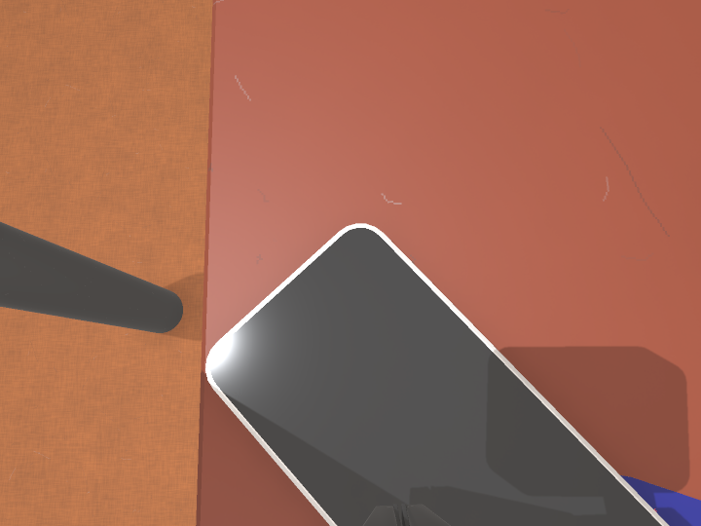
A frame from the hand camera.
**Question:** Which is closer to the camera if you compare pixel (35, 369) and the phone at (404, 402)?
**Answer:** phone at (404, 402)

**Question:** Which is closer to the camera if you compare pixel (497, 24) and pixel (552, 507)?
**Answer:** pixel (552, 507)

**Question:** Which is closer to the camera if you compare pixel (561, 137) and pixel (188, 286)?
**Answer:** pixel (561, 137)

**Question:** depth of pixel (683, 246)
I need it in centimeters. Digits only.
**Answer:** 19.0

